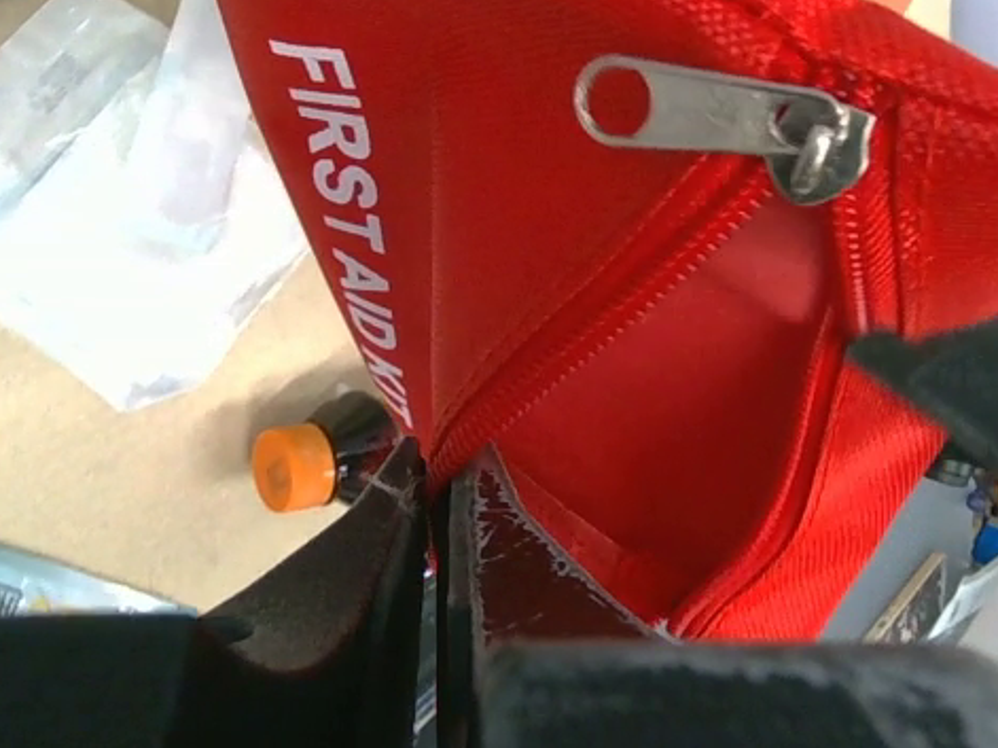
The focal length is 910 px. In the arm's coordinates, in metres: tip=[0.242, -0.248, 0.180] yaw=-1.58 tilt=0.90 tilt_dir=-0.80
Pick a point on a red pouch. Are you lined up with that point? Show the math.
Red pouch: at (607, 306)
Spot straight below the gripper: (104, 284)
Error right in the picture ≈ -0.003 m
Error up in the picture ≈ 0.032 m (measured parallel to the ground, though from here the point appears below the landing spot)
Picture right, in the arm's axes = (cos(yaw), sin(yaw)) = (cos(-1.58), sin(-1.58)) = (-0.009, -1.000)
Picture up, in the arm's axes = (-sin(yaw), cos(yaw)) = (1.000, -0.009)
Move = error right × picture right + error up × picture up = -0.003 × (-0.009, -1.000) + 0.032 × (1.000, -0.009) = (0.032, 0.003) m
Target = tip + move = (0.242, -0.248) + (0.032, 0.003) = (0.274, -0.245) m
Distance to move = √(0.032² + 0.003²) = 0.032 m
Lined up (within 0.02 m)? 0.032 ≥ 0.02, so no
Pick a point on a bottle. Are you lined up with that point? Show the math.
Bottle: at (314, 458)
Spot straight below the gripper: (104, 284)
Error right in the picture ≈ 0.057 m
Error up in the picture ≈ -0.065 m
Picture right, in the arm's axes = (cos(yaw), sin(yaw)) = (cos(-1.58), sin(-1.58)) = (-0.009, -1.000)
Picture up, in the arm's axes = (-sin(yaw), cos(yaw)) = (1.000, -0.009)
Move = error right × picture right + error up × picture up = 0.057 × (-0.009, -1.000) + (-0.065) × (1.000, -0.009) = (-0.066, -0.056) m
Target = tip + move = (0.242, -0.248) + (-0.066, -0.056) = (0.176, -0.304) m
Distance to move = √((-0.066)² + (-0.056)²) = 0.087 m
Lined up (within 0.02 m)? 0.087 ≥ 0.02, so no
